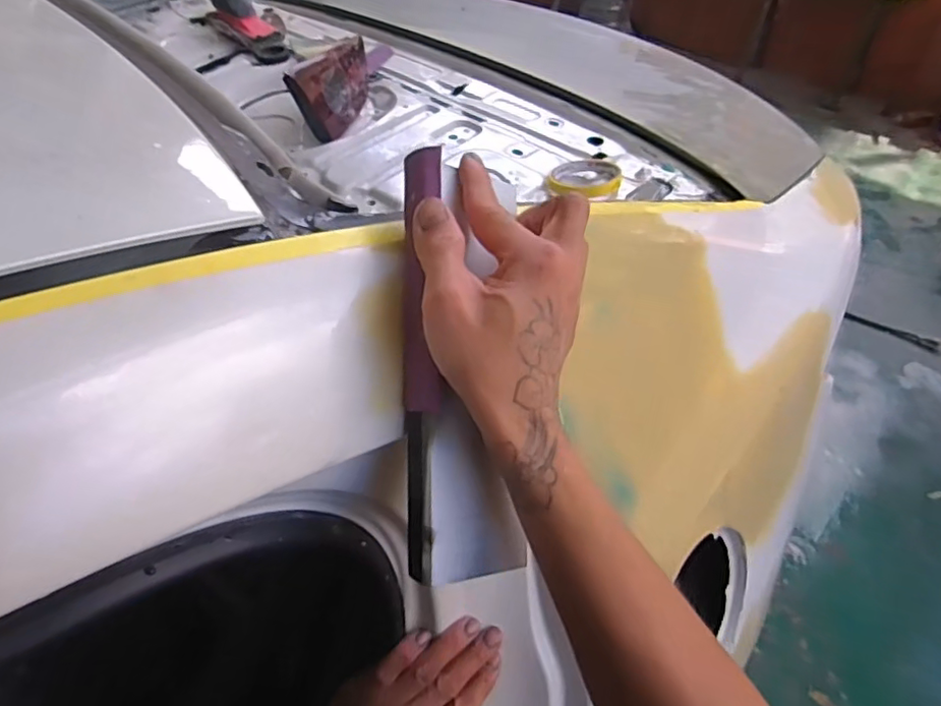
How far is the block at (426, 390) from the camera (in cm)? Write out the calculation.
Edge pixels: (423, 147), (423, 583)
Physical span: about 23.4 cm
Apparent span = 583 - 147 = 436 px
Focal length: about 600 px
Distance from the camera = focal length * physical span / apparent span = 600 * 23.4 / 436 = 32.2 cm
